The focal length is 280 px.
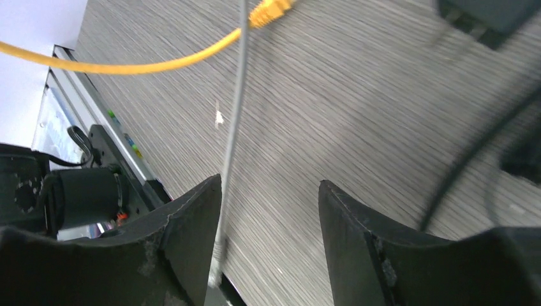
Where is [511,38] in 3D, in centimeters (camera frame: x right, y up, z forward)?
(10.8, 5.2, 12.3)

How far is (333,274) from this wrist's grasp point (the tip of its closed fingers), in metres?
0.057

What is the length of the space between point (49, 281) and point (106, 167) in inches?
12.28

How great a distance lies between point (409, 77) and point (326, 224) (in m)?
0.092

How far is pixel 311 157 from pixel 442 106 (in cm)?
7.9

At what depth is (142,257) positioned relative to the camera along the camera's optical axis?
0.062 meters

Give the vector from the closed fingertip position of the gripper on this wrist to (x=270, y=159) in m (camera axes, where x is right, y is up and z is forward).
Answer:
(0.002, 0.013, 0.053)

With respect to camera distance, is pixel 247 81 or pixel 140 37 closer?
pixel 247 81

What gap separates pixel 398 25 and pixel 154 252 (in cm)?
16.1

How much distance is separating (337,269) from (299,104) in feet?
0.379

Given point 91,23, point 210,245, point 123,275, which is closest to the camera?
point 123,275

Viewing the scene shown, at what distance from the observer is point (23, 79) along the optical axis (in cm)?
45.4

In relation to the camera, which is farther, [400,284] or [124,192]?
[124,192]

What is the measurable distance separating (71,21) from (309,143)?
489 mm

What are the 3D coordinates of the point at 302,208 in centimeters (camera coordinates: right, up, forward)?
(2.0, -3.7, 18.7)

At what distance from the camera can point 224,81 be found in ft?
0.753

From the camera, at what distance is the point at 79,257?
0.148 feet

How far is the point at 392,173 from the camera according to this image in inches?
6.06

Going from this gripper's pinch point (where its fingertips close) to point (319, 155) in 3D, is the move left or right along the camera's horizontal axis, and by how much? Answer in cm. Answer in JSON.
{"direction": "right", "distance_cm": 3.4}

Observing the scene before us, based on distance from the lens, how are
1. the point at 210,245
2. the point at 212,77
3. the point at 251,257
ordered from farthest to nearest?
the point at 212,77
the point at 251,257
the point at 210,245

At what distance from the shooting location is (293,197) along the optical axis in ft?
0.627

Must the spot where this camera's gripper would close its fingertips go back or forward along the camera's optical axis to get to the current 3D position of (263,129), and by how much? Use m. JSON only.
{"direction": "forward", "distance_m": 0.057}

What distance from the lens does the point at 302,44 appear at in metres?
0.187

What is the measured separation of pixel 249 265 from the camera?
0.214 m

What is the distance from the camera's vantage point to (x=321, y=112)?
0.586 feet

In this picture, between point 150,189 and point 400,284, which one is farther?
point 150,189

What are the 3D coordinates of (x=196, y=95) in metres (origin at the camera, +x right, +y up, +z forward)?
(-0.068, 0.053, 0.250)
